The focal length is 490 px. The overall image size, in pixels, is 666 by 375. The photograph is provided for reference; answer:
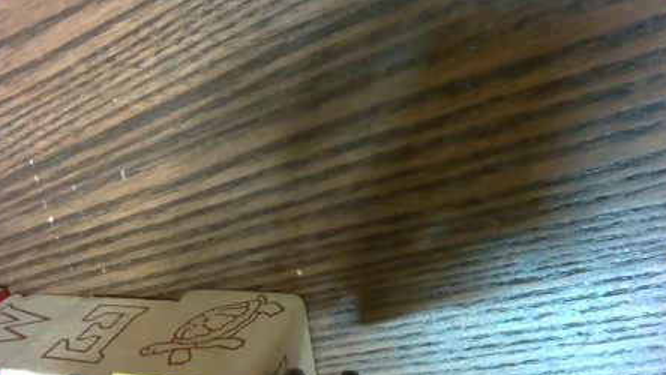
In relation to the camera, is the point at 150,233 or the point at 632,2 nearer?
the point at 632,2

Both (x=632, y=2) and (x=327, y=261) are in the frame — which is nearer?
(x=632, y=2)

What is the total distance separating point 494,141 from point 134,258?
3.41 inches

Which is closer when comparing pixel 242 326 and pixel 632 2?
pixel 632 2

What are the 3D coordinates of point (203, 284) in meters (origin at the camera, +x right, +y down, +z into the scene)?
(-0.031, 0.023, 0.114)

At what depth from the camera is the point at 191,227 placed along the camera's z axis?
0.358 ft

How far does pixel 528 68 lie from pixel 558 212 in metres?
0.026

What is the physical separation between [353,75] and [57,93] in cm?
6.6

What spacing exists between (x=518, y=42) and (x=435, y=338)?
6.0 cm

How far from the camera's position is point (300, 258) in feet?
0.344

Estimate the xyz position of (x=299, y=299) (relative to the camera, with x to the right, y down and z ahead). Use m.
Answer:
(-0.008, 0.025, 0.107)

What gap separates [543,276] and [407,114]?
40mm

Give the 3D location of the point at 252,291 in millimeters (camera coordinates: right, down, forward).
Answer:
(-19, 24, 111)

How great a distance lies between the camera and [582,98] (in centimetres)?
8.1

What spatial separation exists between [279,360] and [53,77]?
7.8 cm

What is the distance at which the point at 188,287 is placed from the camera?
11.6 centimetres

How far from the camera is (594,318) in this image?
0.093 m

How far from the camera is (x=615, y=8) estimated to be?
0.076m

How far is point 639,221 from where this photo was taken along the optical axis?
8.5 centimetres

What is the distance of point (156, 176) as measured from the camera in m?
0.107

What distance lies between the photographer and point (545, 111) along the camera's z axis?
0.083 m
